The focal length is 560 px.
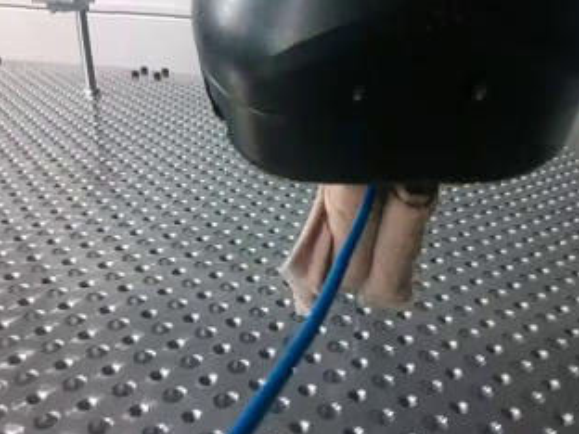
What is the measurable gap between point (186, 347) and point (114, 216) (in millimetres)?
152

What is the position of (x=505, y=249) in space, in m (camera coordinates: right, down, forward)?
(0.132, 0.020, 0.335)

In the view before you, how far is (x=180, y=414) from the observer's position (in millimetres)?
211

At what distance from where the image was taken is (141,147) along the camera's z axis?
0.503 meters

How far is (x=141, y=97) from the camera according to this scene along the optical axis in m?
0.667

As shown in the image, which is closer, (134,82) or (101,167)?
(101,167)

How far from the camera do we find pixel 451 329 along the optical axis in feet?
0.853

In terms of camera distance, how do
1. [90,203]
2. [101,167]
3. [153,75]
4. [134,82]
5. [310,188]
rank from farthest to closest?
[153,75] > [134,82] > [101,167] > [310,188] > [90,203]

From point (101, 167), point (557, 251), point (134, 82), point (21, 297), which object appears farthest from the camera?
point (134, 82)

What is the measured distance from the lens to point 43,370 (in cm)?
23.4

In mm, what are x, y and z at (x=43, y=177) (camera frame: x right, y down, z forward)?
(-178, -29, 429)

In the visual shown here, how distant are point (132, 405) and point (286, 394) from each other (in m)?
0.058

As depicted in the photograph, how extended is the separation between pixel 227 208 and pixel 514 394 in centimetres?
22.5

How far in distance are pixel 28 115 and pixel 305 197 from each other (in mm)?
327

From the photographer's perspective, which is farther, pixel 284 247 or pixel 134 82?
pixel 134 82

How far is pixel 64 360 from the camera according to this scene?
0.240 metres

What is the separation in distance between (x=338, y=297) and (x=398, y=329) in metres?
0.038

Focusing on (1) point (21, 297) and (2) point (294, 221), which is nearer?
(1) point (21, 297)

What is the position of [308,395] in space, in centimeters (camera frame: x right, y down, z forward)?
(0.8, 7.0, 21.9)

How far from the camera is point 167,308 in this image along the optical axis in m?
0.275

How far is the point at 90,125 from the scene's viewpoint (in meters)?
0.555

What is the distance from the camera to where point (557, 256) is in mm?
327

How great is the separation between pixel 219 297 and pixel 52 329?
0.075 m
